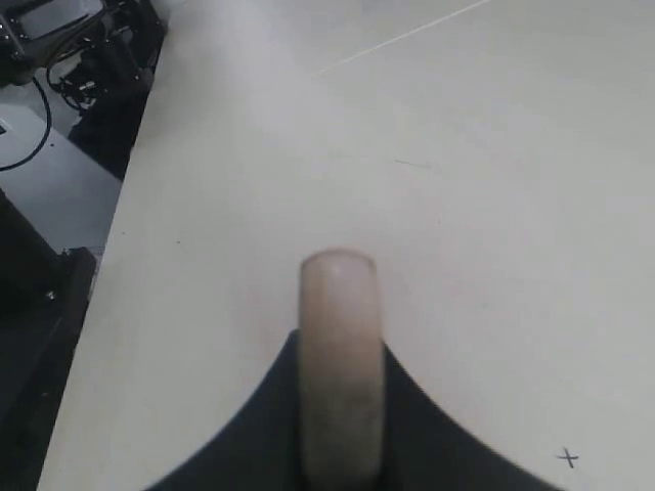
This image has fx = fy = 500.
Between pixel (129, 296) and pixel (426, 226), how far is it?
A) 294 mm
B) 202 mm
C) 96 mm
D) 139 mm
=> A)
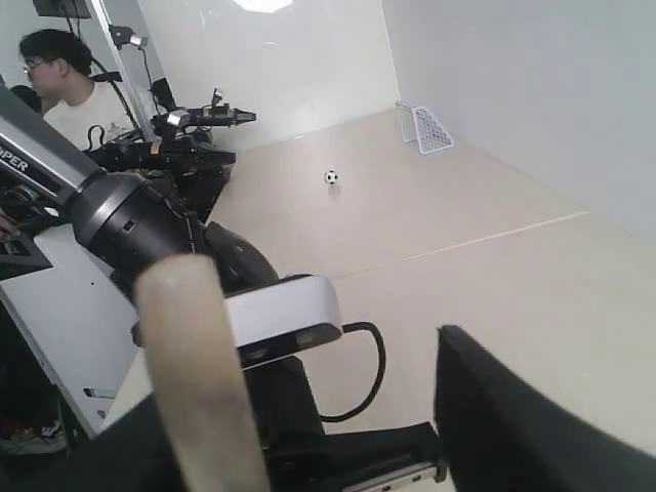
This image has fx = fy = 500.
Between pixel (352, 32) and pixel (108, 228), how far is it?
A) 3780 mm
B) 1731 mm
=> B)
